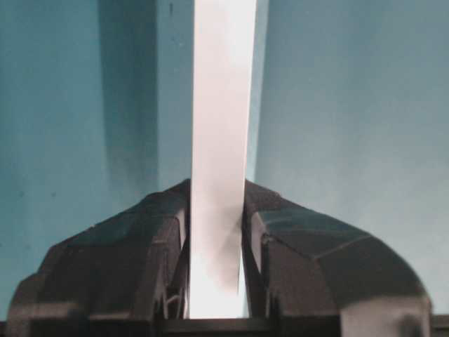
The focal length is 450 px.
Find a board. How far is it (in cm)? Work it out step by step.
Location: (221, 105)
Endpoints: (192, 158), (246, 159)
Span in pixels = √((246 − 192)² + (159 − 158)²) = 54 px
True span ≈ 1.5 cm
Depth = focal length × true span / span in pixels = 450 × 1.5 / 54 = 12.5 cm
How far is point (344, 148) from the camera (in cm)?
28.5
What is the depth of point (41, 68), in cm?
26.6
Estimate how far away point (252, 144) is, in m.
0.283
